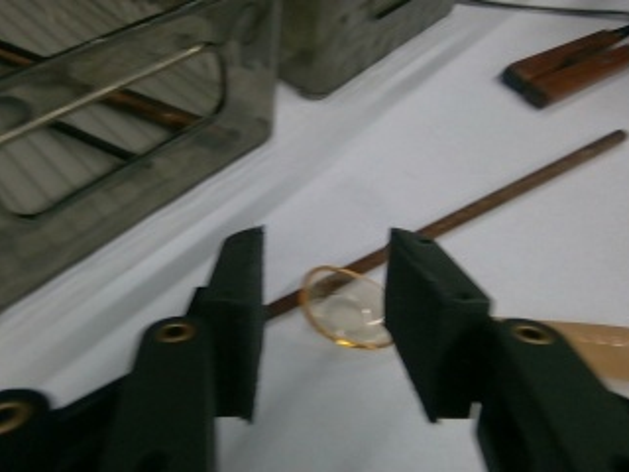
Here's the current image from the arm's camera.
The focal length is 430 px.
Is the chopstick located at (502,197) farther from the camera than point (116,268), or is it the other way around?
Answer: The chopstick located at (502,197)
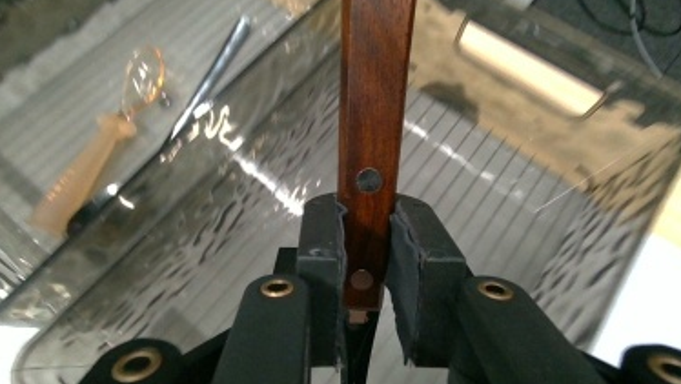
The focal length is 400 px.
Is the pale utensil located at (93,164) farther from the camera than the metal handle located at (212,70), or is it the other way around?
Answer: The metal handle
